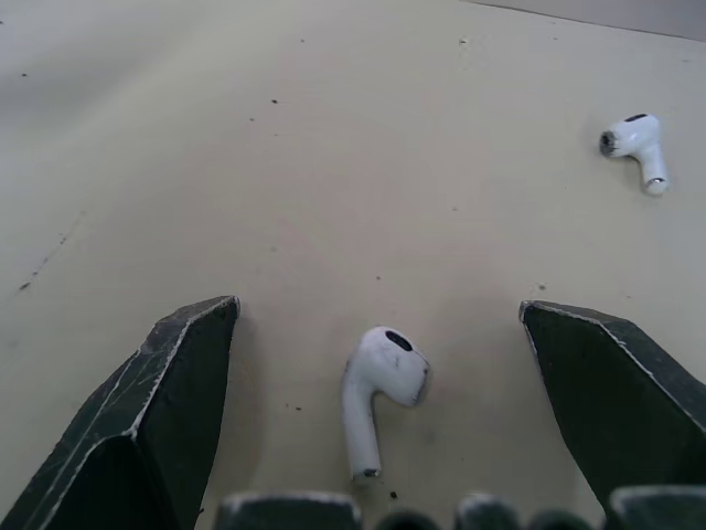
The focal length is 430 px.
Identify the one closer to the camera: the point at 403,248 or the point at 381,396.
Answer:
the point at 381,396
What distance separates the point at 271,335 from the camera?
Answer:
roughly 10.2cm
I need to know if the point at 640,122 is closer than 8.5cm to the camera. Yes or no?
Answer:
no
